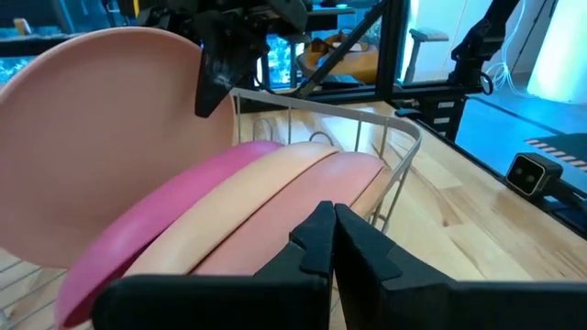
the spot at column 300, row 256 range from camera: 2.6 in
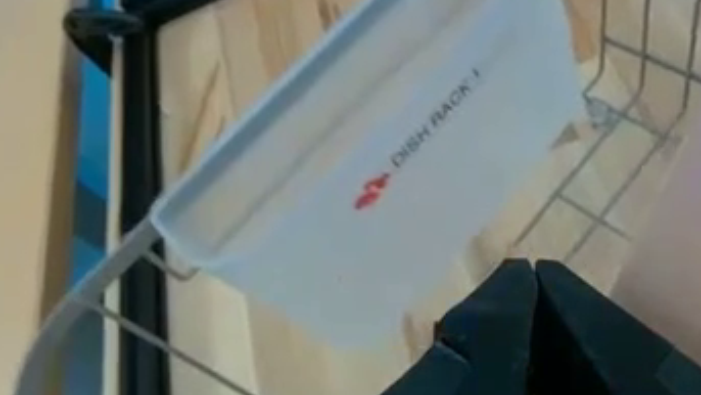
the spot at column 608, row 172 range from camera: 13.4 in
